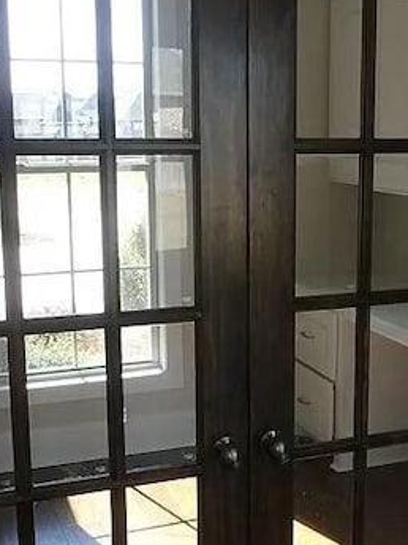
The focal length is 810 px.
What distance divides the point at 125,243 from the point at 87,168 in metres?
0.16

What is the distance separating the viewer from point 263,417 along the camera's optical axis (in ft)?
5.78

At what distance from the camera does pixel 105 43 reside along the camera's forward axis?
1.58 metres

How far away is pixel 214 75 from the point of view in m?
1.64

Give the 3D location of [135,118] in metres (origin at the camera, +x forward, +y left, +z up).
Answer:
(1.63, 0.13, 0.30)

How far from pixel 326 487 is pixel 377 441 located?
0.52 ft

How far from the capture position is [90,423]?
1.69m

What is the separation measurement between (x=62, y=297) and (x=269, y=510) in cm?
67

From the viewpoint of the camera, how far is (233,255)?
1697 mm

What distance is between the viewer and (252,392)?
175 centimetres

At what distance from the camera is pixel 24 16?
1535 mm

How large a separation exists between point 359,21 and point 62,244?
0.78 metres

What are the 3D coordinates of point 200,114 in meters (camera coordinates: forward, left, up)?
(1.64, 0.01, 0.32)

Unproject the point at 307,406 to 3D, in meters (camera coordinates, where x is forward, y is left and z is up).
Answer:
(1.82, -0.24, -0.30)

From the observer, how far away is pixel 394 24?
1.74 metres

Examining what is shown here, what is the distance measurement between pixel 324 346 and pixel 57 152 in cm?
71

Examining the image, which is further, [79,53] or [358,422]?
[358,422]

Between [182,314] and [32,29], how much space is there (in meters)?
0.62

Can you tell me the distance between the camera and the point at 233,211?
1685 mm
